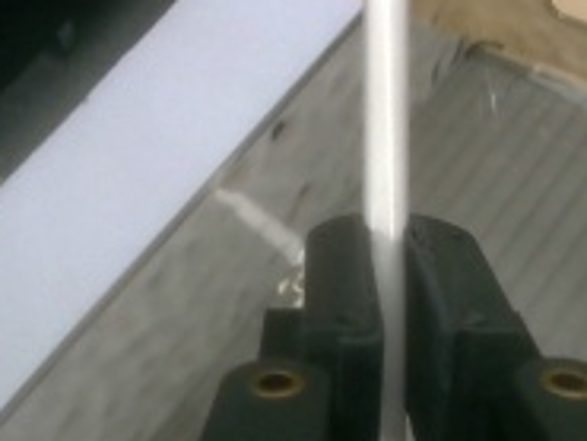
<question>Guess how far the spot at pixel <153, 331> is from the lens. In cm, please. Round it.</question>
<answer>24 cm</answer>
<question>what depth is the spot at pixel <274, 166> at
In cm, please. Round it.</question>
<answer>25 cm</answer>
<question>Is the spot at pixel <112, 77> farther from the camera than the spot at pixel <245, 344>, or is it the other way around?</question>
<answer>the spot at pixel <112, 77></answer>
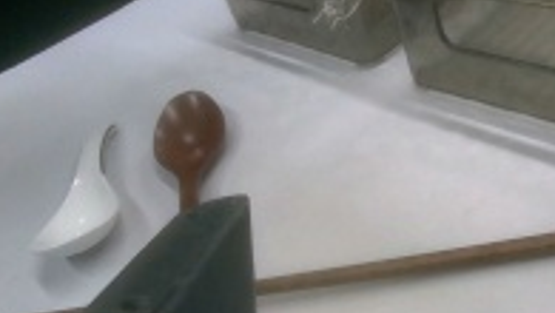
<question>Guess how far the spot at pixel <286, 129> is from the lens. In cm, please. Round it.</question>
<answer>35 cm</answer>
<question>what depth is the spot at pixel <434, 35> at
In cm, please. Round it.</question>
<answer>29 cm</answer>
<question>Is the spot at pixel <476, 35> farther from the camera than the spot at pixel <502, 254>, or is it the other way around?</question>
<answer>the spot at pixel <476, 35></answer>
